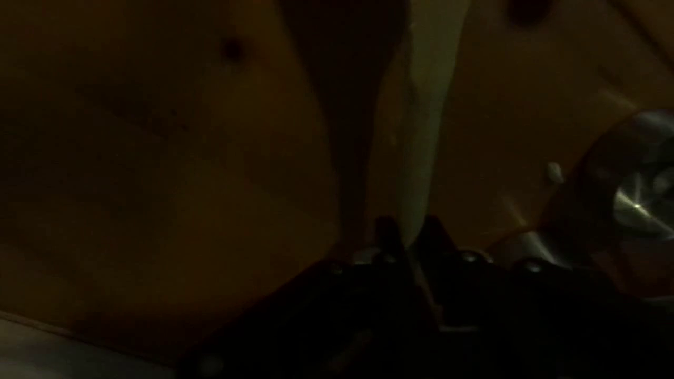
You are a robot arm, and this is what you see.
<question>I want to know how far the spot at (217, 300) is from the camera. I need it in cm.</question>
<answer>22.8</answer>
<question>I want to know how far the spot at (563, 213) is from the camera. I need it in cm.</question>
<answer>21.7</answer>
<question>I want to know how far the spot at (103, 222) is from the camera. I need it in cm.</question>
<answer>19.3</answer>
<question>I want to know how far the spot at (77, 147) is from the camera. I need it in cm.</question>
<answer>17.2</answer>
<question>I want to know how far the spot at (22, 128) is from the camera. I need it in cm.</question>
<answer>16.5</answer>
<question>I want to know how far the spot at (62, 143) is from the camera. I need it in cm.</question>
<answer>17.0</answer>
